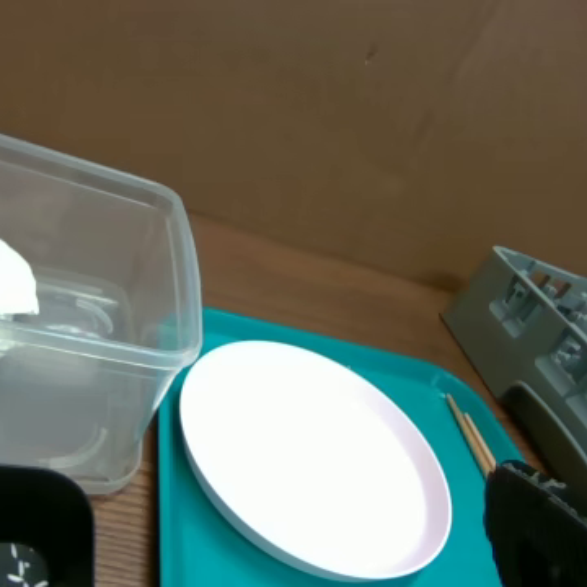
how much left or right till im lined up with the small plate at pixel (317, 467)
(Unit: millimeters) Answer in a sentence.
To line the gripper up with the small plate at pixel (317, 467), it needs to move 53 millimeters to the right.
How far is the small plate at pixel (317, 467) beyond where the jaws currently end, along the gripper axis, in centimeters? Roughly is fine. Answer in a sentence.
The small plate at pixel (317, 467) lies ahead of the gripper tips, along the gripper axis, by 19 centimeters.
